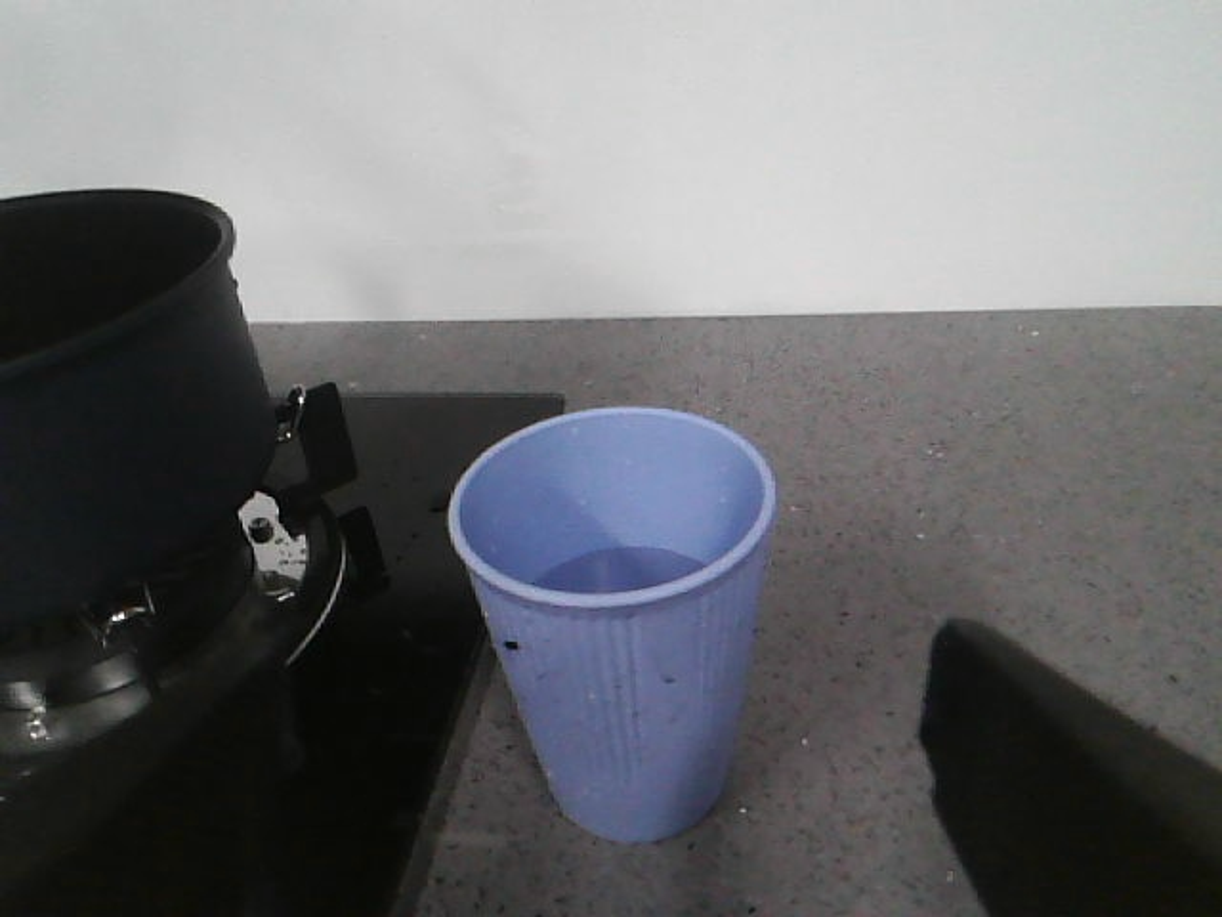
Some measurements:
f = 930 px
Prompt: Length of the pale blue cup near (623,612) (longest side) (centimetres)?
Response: 11.8 cm.

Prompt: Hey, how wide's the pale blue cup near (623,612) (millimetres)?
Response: Best guess: 73 mm.

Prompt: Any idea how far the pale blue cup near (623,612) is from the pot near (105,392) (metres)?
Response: Roughly 0.157 m.

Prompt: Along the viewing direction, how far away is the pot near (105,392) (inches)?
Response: I'd say 10.0 in.

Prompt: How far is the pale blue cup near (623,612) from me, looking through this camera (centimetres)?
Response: 20.5 cm.

